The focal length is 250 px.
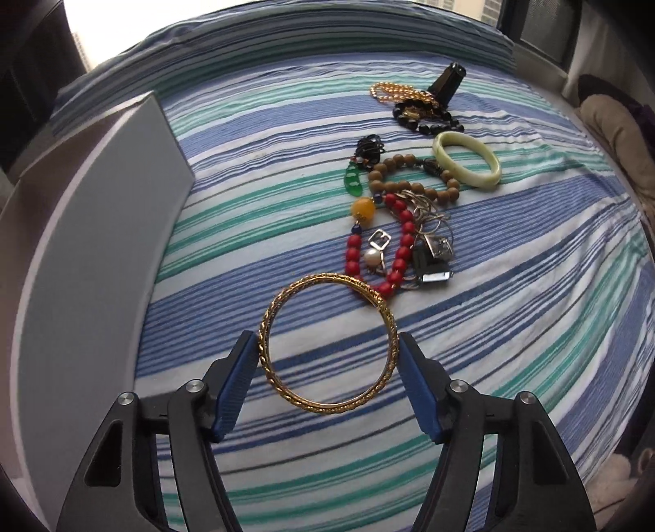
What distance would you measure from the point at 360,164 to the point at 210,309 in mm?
161

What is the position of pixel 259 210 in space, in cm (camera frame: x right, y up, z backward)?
(-5.0, 4.6, -18.3)

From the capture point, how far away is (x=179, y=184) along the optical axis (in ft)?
0.582

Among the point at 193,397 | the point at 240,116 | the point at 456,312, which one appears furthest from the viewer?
the point at 240,116

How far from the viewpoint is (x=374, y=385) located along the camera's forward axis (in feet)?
0.358

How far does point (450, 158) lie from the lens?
0.190m

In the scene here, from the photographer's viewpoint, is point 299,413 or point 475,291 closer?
point 299,413

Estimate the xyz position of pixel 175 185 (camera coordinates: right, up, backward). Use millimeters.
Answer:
(-122, 69, -172)

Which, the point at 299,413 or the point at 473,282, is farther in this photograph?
the point at 473,282

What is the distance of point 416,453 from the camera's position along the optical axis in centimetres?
11.0

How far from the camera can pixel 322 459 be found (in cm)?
11.2

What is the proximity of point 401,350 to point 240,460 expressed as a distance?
112mm

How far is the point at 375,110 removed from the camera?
0.245 meters

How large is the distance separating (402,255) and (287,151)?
0.141 m

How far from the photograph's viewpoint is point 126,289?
12.7cm

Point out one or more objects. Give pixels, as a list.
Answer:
- gold bangle (328, 345)

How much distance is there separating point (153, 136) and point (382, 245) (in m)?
0.183

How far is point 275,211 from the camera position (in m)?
0.181
